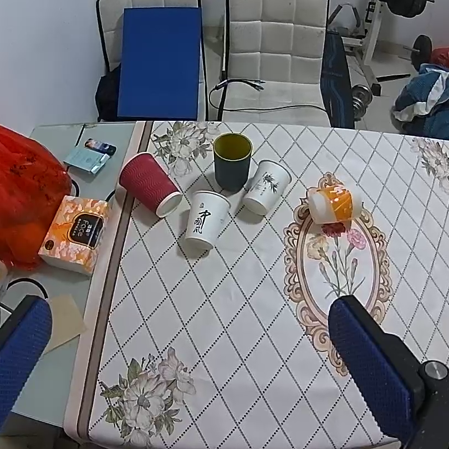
Query: For the orange bag @ (5, 183) to end up at the dark green cup, does it shift right or left?
Result: right
Query: is the dark green cup too wide for a gripper opening of 4 centimeters?
Result: yes
